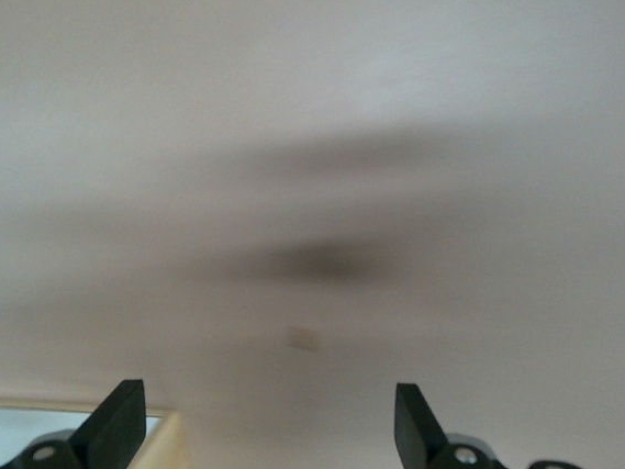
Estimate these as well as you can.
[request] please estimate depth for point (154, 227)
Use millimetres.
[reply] About 389 mm
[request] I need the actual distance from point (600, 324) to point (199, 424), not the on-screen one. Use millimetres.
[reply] About 388 mm
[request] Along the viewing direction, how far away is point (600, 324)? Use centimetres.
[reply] About 34.5 cm
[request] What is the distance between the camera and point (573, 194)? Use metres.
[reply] About 0.322 m
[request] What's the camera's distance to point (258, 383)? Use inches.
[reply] About 16.4 in
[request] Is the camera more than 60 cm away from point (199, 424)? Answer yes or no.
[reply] No
